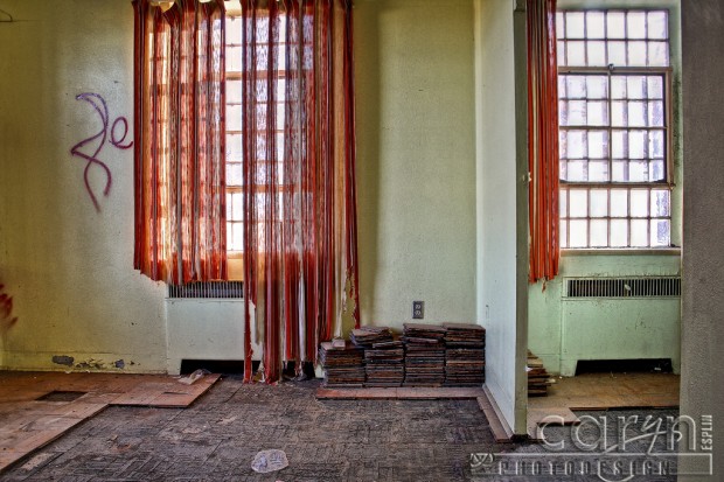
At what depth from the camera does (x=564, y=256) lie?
174 inches

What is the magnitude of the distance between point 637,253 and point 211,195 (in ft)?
12.2

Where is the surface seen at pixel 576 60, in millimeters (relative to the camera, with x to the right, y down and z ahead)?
(1905, -1609, 4504)

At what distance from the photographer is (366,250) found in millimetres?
4406

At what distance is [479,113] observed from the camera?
4.23 metres

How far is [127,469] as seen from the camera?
279cm

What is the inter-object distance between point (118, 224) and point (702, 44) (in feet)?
14.4

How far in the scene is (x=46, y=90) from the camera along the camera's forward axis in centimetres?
454

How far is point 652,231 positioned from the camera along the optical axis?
4.53 meters

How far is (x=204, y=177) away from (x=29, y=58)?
196 cm

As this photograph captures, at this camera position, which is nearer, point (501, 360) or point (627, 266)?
point (501, 360)

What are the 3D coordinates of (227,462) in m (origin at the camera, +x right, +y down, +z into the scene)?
(-0.76, 1.25, 2.86)

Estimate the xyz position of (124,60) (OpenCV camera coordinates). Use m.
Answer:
(-2.10, -1.60, 4.48)

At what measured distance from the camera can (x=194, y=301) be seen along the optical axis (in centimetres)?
444

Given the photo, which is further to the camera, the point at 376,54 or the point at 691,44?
the point at 376,54

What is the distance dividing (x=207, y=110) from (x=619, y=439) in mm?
3923

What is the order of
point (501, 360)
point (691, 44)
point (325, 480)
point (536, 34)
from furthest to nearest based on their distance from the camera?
1. point (536, 34)
2. point (501, 360)
3. point (325, 480)
4. point (691, 44)

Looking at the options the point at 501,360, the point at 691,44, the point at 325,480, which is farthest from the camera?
the point at 501,360

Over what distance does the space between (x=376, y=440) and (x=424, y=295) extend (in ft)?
5.03

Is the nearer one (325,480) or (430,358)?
(325,480)

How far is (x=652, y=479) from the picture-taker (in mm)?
2648

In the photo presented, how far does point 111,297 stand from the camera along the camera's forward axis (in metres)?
4.55

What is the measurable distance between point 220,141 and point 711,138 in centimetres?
358
